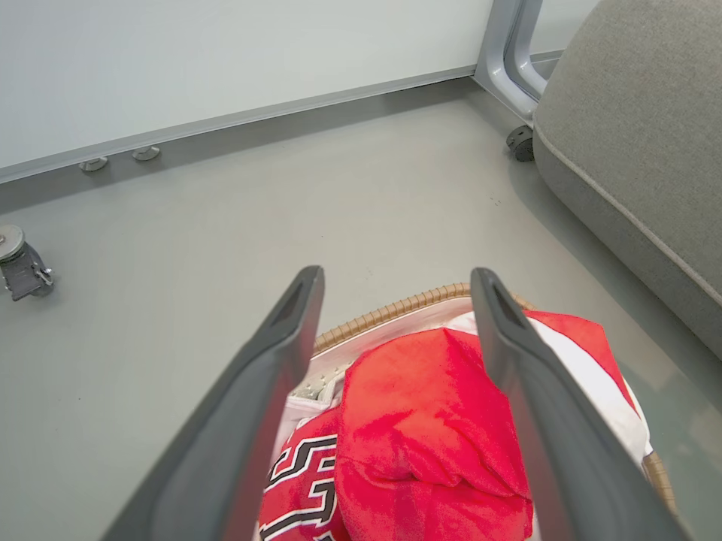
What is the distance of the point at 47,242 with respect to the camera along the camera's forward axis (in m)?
0.480

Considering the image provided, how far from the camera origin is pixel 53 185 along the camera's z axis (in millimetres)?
532

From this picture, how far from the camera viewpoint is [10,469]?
1.135ft

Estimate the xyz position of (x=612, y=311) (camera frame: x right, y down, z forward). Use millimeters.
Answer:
(333, 55, 459)

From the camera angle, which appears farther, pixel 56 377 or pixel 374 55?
pixel 374 55

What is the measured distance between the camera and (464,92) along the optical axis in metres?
0.714

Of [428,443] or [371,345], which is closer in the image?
[428,443]

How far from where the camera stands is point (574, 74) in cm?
40.3

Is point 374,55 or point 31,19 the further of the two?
point 374,55

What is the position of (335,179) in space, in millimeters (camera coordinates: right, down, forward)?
(-37, -140, 565)

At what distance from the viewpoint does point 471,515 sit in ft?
0.772

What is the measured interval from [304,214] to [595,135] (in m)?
0.379

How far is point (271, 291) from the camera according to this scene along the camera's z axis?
0.456 m

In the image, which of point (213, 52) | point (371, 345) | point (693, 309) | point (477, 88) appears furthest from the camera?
point (477, 88)

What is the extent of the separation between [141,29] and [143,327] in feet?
1.079

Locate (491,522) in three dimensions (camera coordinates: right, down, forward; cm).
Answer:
(8.6, 16.6, 23.6)

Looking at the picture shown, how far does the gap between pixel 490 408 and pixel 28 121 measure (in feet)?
1.852

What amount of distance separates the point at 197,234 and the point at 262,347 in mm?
465

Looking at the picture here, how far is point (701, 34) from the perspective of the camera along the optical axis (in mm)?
285

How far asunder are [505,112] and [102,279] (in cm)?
71.2

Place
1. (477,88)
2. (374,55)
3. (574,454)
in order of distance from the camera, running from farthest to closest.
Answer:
1. (477,88)
2. (374,55)
3. (574,454)

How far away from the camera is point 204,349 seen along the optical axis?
0.415m

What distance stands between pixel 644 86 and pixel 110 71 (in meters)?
0.574
